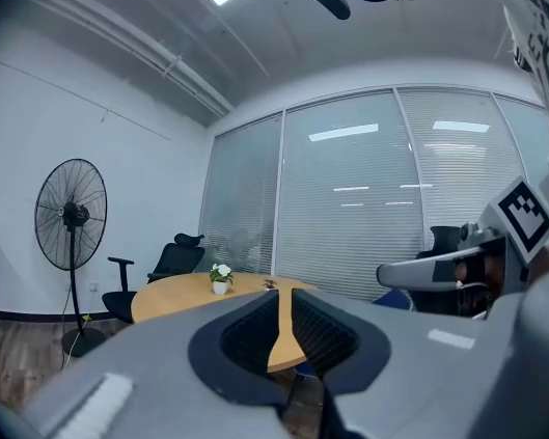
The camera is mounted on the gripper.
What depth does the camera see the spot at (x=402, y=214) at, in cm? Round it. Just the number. 88
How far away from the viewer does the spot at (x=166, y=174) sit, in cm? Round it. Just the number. 167
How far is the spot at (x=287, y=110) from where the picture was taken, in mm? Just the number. 1477
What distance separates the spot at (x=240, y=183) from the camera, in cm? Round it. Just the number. 165
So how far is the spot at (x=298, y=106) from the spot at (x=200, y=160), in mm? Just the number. 1502
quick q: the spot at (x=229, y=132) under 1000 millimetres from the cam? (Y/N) N.
